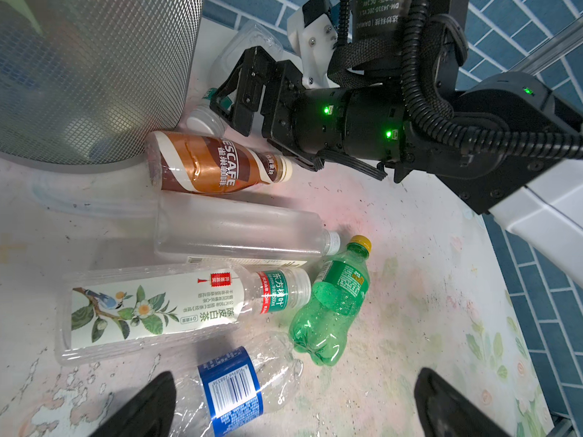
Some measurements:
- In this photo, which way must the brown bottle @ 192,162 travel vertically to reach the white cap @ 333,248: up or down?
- down
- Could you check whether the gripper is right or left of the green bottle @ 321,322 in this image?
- left
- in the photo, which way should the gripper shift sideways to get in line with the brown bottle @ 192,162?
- left
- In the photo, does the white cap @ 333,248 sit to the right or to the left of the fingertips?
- right
